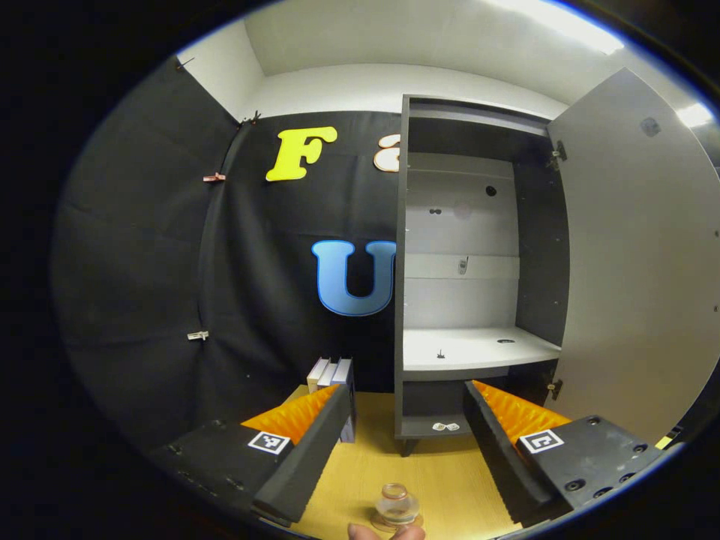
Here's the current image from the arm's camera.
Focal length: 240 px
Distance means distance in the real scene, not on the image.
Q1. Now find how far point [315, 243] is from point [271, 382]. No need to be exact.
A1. Approximately 70 cm.

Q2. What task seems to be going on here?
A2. Someone's fingers are by a small clear object on the table in front of the gripper, perhaps so it can be picked up, but the exact task isn't clear.

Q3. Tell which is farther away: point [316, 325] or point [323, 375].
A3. Point [316, 325].

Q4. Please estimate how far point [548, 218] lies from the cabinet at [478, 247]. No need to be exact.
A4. Approximately 24 cm.

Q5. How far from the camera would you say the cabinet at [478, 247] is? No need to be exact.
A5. Approximately 65 cm.

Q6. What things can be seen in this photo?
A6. There is an open cabinet, a gripper with two jaws, some books, a small clear object, fingertips, a table, a black curtain, clips and large colourful letters.

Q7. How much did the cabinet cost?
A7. The photo can't show what the cabinet cost, so I can't tell.

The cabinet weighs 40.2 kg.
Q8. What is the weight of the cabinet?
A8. The cabinet weighs 40.2 kg.

